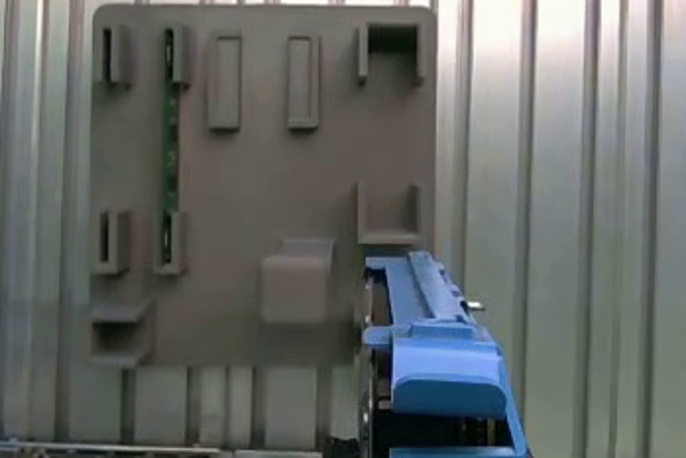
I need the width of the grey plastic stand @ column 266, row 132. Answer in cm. 20.3 cm
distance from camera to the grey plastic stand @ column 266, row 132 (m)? 0.465 m
